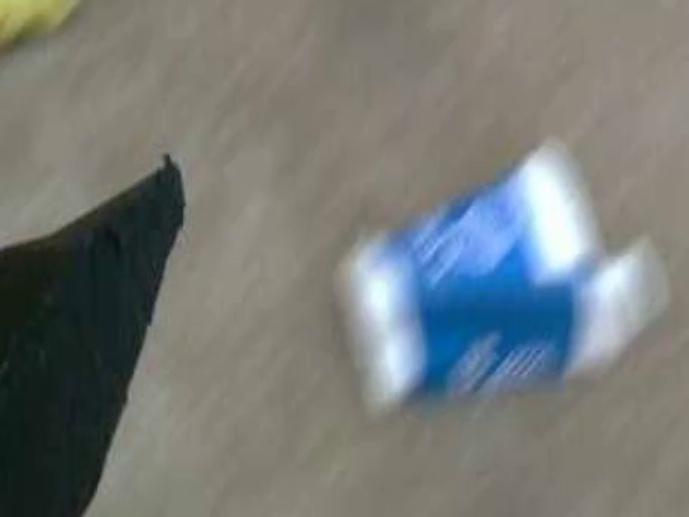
Measure longest side of the carton. (in cm) -> 12.9
Please tell me the depth of the carton as seen from the camera. (in cm) -> 31.9
